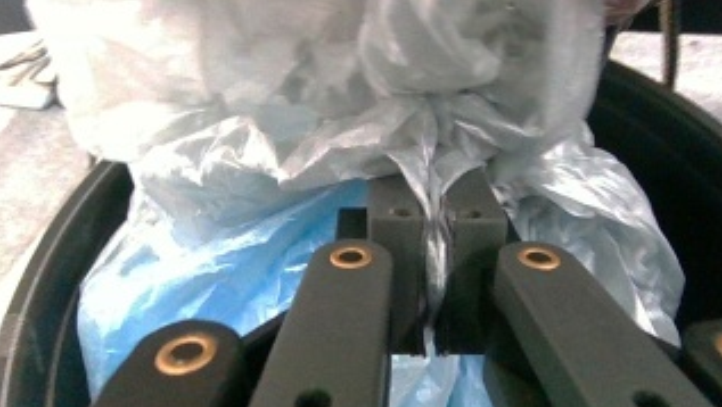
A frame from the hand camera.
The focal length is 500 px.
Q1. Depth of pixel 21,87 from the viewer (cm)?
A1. Around 175 cm.

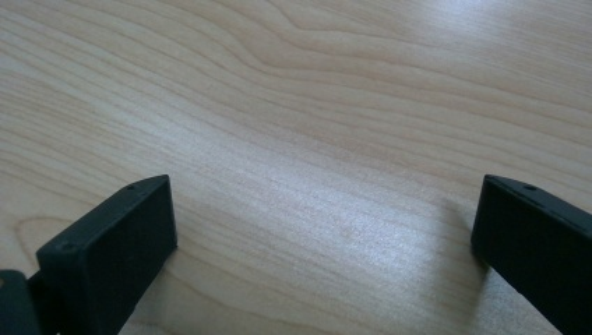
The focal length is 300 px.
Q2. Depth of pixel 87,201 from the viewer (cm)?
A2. Around 10 cm.

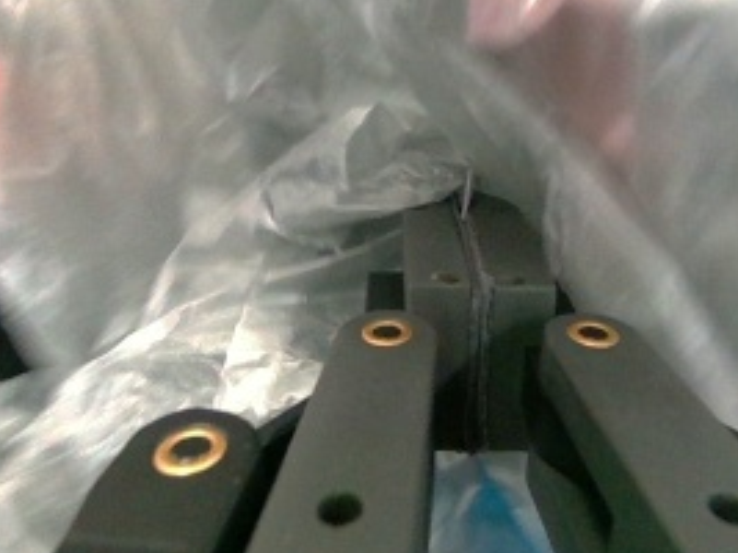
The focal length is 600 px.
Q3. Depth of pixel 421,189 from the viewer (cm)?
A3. Around 12 cm.

